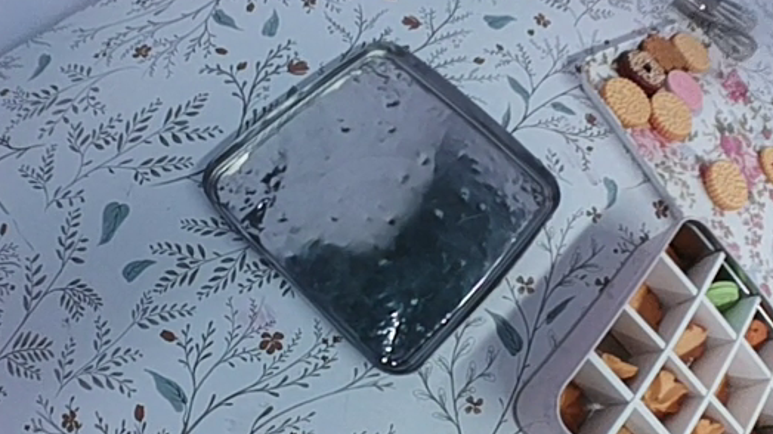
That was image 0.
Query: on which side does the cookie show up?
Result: right
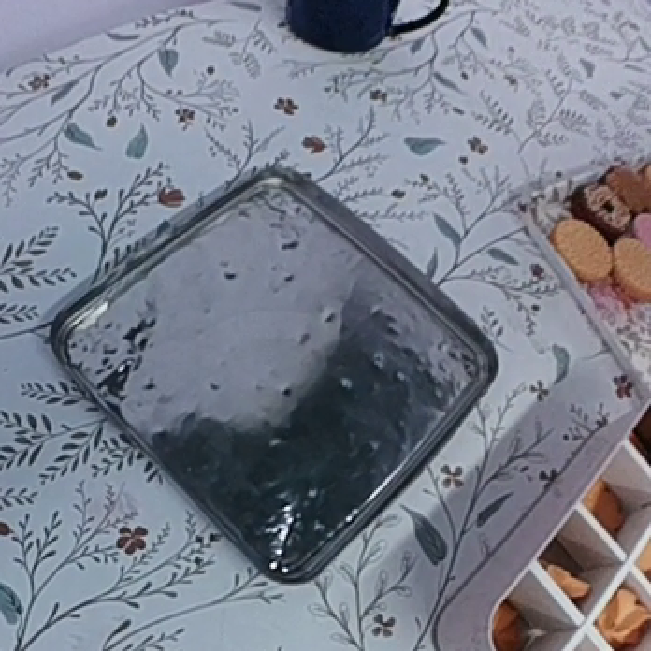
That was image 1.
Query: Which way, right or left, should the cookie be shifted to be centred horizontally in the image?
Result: left
